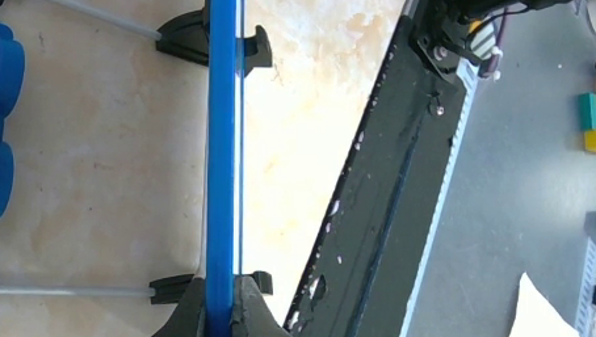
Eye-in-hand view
What's the camera's distance to the spot at (544, 75)? No need to be exact. Don't use digits.
=> seventy-seven centimetres
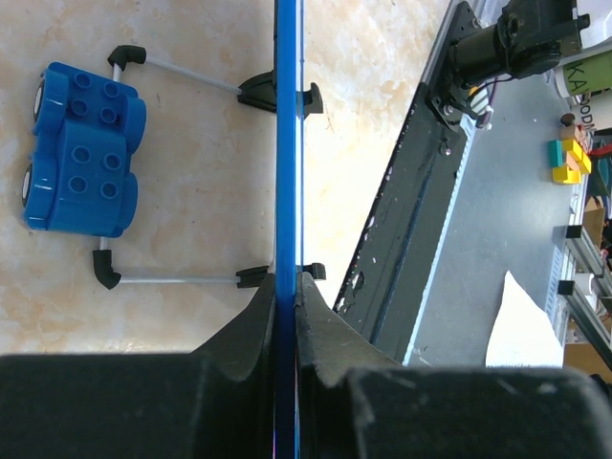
What's the camera's distance to the spot at (409, 147)? No need to be exact. Don't use digits.
=> forty-nine centimetres
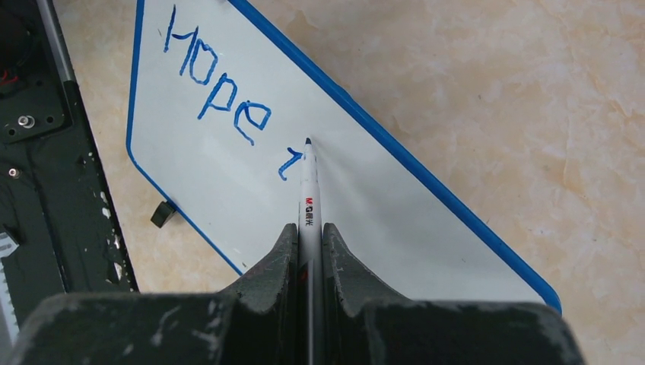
What's the camera's distance to the spot at (125, 33)? No need to be exact. Don't use digits.
=> thirty-five centimetres
